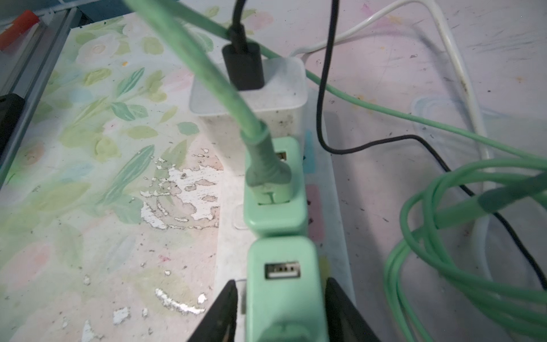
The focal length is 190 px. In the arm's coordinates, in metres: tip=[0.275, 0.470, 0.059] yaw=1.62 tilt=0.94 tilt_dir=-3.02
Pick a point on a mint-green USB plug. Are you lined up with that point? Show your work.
Mint-green USB plug: pixel (284, 292)
Spot straight below the gripper: (276, 289)
Gap right in the image ≈ 0.006 m
Gap up in the image ≈ 0.000 m
Image right, in the arm's axes = (cos(yaw), sin(yaw)) = (cos(1.62), sin(1.62)) = (-0.049, 0.999)
Image up, in the arm's axes = (-sin(yaw), cos(yaw)) = (-0.999, -0.049)
Move = gap right × image right + gap up × image up = 0.006 × (-0.049, 0.999) + 0.000 × (-0.999, -0.049) = (0.000, 0.006) m
New position = tip + move = (0.275, 0.470) + (0.000, 0.006) = (0.275, 0.476) m
Length of the move = √(0.000² + 0.006²) = 0.006 m
Lined up (within 0.02 m)? 0.006 < 0.02, so yes
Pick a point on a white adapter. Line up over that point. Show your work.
White adapter: pixel (251, 94)
Spot straight below the gripper: (276, 289)
Gap right in the image ≈ -0.006 m
Gap up in the image ≈ 0.071 m
Image right, in the arm's axes = (cos(yaw), sin(yaw)) = (cos(1.62), sin(1.62)) = (-0.049, 0.999)
Image up, in the arm's axes = (-sin(yaw), cos(yaw)) = (-0.999, -0.049)
Move = gap right × image right + gap up × image up = -0.006 × (-0.049, 0.999) + 0.071 × (-0.999, -0.049) = (-0.071, -0.009) m
New position = tip + move = (0.275, 0.470) + (-0.071, -0.009) = (0.204, 0.461) m
Length of the move = √((-0.071)² + (-0.009)²) = 0.072 m
Lined up already (within 0.02 m)? 0.072 ≥ 0.02, so no
